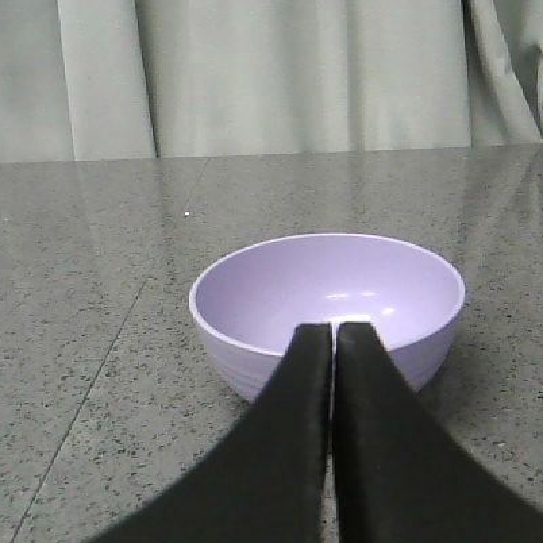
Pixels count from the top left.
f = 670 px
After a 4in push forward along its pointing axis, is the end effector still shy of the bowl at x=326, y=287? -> yes
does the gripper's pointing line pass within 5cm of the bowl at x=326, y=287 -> no
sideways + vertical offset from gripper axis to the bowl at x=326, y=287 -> left 0.1in; down 4.4in
